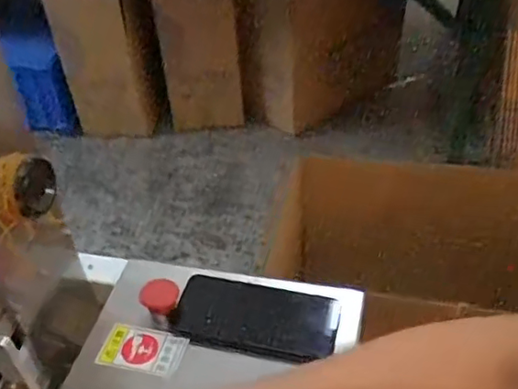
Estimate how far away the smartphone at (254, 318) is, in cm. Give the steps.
Edge pixels: (177, 305), (336, 335)
Actual size across the view ≈ 16.2 cm
Size in pixels = √((336 - 177)² + (335 - 305)²) = 162 px
Focal length ≈ 590 px
Depth = focal length · actual size / size in pixels = 590 · 16.2 / 162 = 59.0 cm
